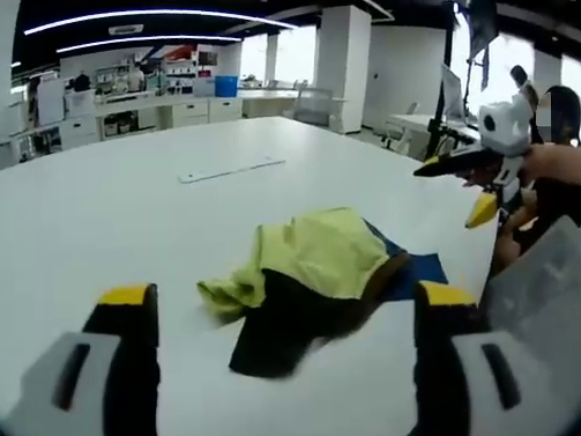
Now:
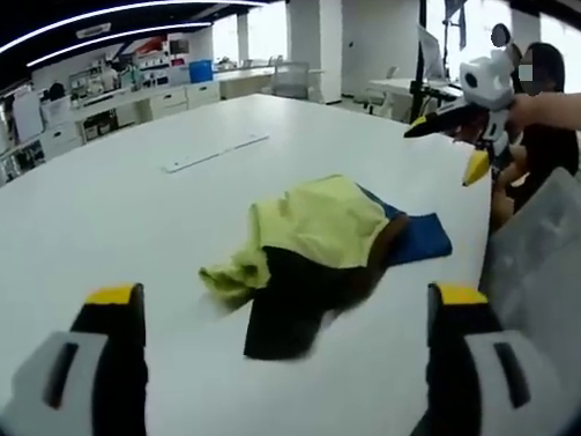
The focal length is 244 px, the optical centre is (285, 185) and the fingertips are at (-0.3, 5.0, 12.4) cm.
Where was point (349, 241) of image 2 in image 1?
[348, 273]
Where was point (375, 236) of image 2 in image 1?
[374, 271]
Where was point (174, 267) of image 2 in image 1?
[176, 275]
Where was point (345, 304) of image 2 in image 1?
[335, 333]
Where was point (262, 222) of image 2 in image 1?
[265, 245]
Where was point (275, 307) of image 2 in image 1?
[267, 327]
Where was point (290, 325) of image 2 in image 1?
[281, 347]
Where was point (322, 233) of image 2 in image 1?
[323, 262]
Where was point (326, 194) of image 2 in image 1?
[331, 225]
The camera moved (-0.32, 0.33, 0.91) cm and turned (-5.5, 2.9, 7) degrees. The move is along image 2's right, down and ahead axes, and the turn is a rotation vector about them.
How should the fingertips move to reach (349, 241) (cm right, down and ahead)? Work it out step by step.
Match in image 1: (348, 273)
Lens distortion: small
Corrected for the turn = (348, 273) rotated by (5.5, -2.9, -7) degrees = (342, 239)
Shift in x = 342 - 349 = -7 px, too small to triangulate
Depth ≈ 25.6 cm
Right of the camera ≈ 7.0 cm
Down from the camera ≈ 6.1 cm
Offset = (right, down, depth) - fingertips = (7.0, 6.1, 25.6) - (-0.3, 5.0, 12.4) = (7.3, 1.1, 13.2) cm
Between the fingers? no
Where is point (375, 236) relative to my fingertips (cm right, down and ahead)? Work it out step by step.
Match in image 1: (374, 271)
Lens distortion: too large to triangulate
Depth ≈ 27.0 cm
Right of the camera ≈ 10.7 cm
Down from the camera ≈ 6.0 cm
Offset = (right, down, depth) - fingertips = (10.7, 6.0, 27.0) - (-0.3, 5.0, 12.4) = (11.0, 1.0, 14.6) cm
Between the fingers? no
